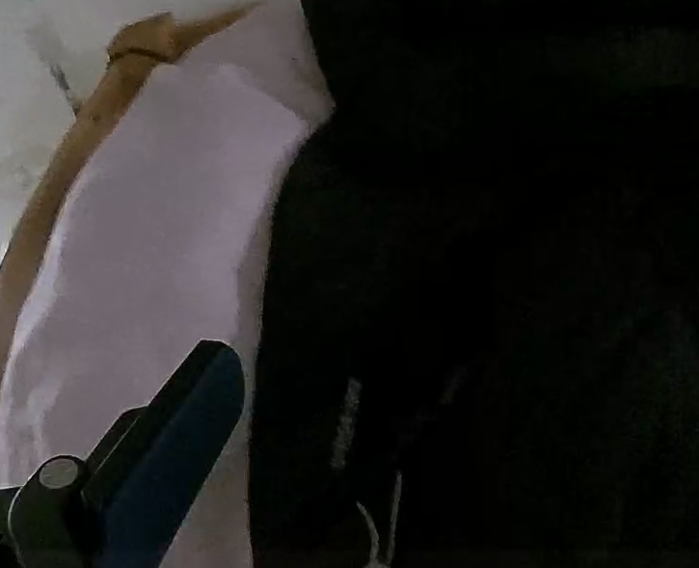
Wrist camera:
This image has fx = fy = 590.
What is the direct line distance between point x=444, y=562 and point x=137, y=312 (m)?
0.229 meters
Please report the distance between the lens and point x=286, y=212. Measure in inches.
17.5 inches
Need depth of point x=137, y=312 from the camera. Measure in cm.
35.7 centimeters
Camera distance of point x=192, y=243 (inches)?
15.6 inches
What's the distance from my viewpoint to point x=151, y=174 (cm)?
45.7 centimeters
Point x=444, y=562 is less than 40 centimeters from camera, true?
yep
